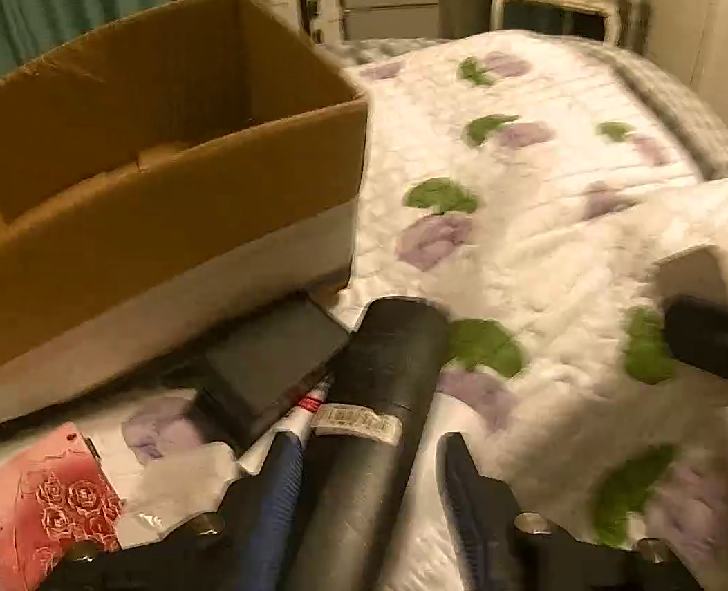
What's the distance between the bed at pixel (556,195) and the red patterned card at pixel (41,510), in millimeters? No need to be exact. Just the number.
293
Is it the case that the spot at (411,94) is closer to the camera than the dark flat box at pixel (273,358)? Answer yes or no.
no
Could you work out the distance between the black cylinder at pixel (363,472) and the dark flat box at pixel (273,358), in millimeters? No need to be exact. Just the number.
69
I'm wondering how far the spot at (57,460) is from the open cardboard box at pixel (107,195). Report lengths in millimeters. No need to be exact. Just the number.
107
